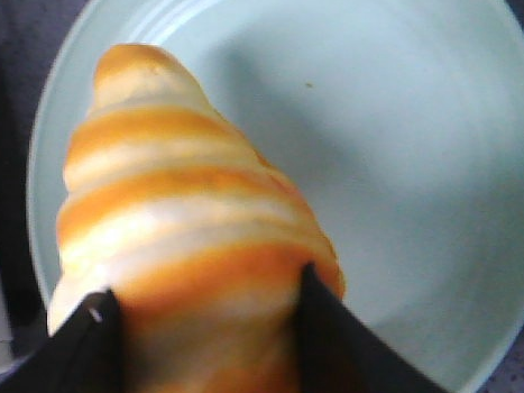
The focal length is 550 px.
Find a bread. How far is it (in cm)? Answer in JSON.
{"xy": [178, 218], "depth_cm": 11.2}
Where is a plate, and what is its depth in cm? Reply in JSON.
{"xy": [360, 49], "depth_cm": 19.3}
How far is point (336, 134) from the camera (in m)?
0.20
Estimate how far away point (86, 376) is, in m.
0.08
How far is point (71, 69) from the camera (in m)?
0.24
